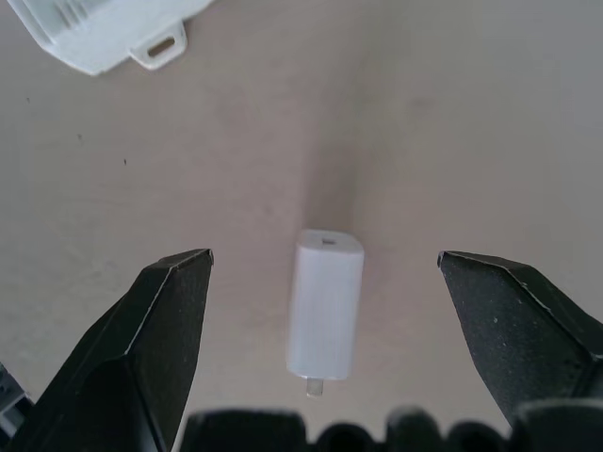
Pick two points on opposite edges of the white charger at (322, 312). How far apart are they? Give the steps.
True size ≈ 2.3 cm
Edges: (289, 309), (356, 317)
Apparent size = √((356 − 289)² + (317 − 309)²) = 67 px
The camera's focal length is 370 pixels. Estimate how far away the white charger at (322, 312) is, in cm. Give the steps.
Depth = focal length × true size ÷ apparent size = 370 × 2.3 ÷ 67 = 12.7 cm
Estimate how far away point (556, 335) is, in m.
0.062
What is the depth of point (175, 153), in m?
0.150
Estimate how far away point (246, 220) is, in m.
0.156
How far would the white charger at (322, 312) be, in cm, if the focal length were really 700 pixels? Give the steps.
Depth = focal length × true size ÷ apparent size = 700 × 2.3 ÷ 67 = 24.0 cm
